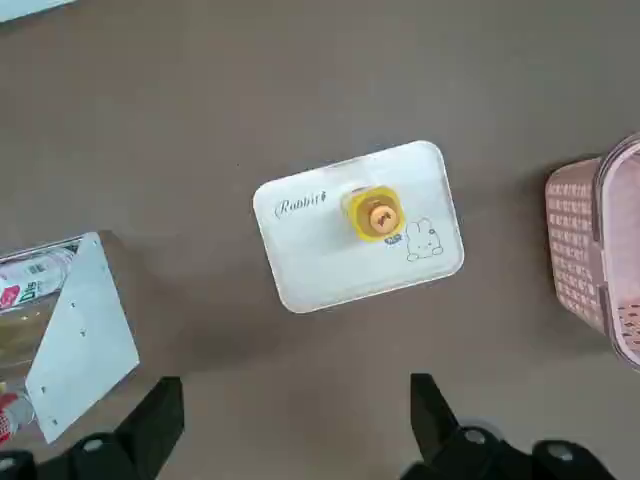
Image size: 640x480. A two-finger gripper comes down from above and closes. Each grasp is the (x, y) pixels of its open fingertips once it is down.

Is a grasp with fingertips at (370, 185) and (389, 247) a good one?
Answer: Yes

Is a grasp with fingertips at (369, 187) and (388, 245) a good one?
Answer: Yes

